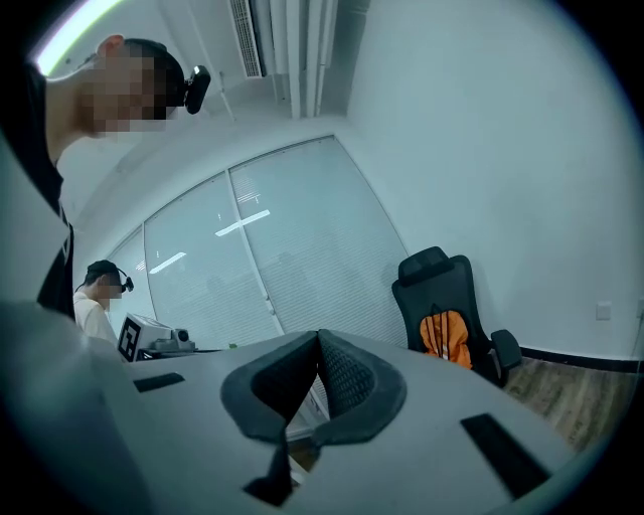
Estimate the distance between the camera and the surface at (236, 278). Report lengths in centimetres.
Answer:
101.4 centimetres.
Find the real distance, not the image one, between the surface at (262, 259) and the surface at (255, 235). Report lengths in centimetres.
Answer:
Roughly 19.0 centimetres.
What's the distance to the bag from the camera position? Report lengths in centimetres. It may not be in the frame, in which case answer none.
Answer:
Depth: 56.0 centimetres.
